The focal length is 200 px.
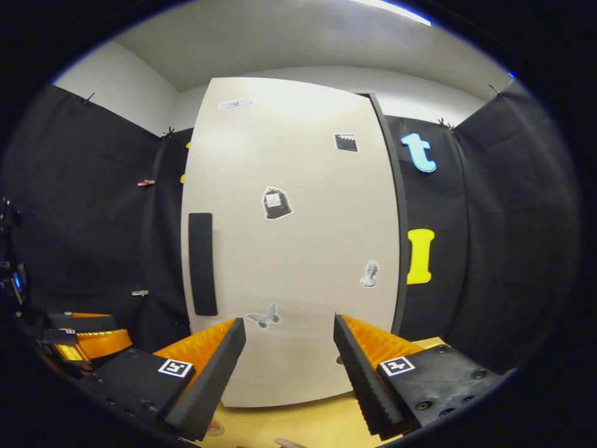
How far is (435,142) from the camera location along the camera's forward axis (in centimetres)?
82.6

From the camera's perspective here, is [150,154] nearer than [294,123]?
No

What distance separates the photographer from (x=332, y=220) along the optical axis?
285 mm

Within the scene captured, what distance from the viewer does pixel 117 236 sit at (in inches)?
25.61

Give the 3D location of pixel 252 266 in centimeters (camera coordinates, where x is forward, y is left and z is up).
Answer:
(25.8, 6.1, -6.4)

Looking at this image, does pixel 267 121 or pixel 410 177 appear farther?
pixel 410 177

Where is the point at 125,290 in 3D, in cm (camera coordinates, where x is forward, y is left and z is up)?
(63.5, 82.5, -36.2)

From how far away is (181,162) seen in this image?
908 mm

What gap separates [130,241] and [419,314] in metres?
1.456

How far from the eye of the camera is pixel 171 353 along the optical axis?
7.4 cm

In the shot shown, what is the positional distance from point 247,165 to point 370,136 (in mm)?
223

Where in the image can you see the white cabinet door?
[291,249]

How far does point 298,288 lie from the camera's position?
10.46 inches

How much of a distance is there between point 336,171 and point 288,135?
0.101 metres

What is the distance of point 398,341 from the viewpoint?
0.090 m

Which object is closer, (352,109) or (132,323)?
(352,109)

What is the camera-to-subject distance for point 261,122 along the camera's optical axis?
290 millimetres

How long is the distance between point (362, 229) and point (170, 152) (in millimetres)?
1169
